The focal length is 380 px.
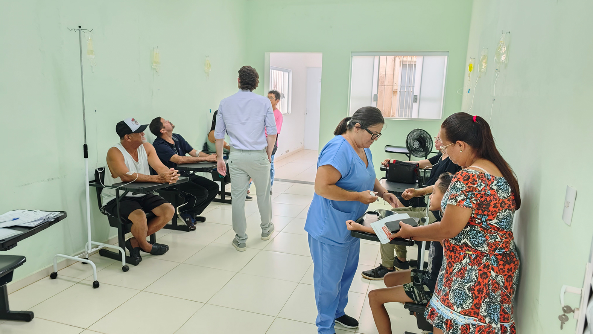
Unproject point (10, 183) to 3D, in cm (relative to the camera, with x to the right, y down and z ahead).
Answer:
(-206, 12, 270)

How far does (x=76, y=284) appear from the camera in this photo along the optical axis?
289 cm

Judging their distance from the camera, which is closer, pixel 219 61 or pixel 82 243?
pixel 82 243

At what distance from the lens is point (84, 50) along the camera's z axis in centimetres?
329

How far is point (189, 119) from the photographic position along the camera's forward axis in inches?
198

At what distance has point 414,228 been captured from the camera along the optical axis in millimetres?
1774

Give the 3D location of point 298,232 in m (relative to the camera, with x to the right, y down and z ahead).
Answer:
(0.02, 0.73, 4.17)

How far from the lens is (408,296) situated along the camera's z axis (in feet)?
6.37

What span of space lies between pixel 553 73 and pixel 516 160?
0.62 meters

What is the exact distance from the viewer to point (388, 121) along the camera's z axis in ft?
20.4

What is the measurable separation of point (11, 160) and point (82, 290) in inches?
42.3

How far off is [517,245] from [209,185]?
3364 mm

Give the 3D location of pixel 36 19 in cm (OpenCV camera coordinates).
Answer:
(-196, -111, 283)

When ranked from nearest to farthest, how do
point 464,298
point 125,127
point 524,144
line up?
point 464,298
point 524,144
point 125,127

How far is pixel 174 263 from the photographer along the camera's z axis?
131 inches

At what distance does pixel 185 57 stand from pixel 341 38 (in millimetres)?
2654

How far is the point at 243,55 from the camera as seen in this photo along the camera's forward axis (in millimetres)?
6560

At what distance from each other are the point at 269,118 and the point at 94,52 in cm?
169

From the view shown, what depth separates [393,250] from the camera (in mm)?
3109

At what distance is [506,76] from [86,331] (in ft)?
10.5

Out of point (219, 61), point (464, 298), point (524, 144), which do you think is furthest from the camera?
point (219, 61)

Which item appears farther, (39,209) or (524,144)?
(39,209)

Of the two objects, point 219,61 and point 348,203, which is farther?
point 219,61
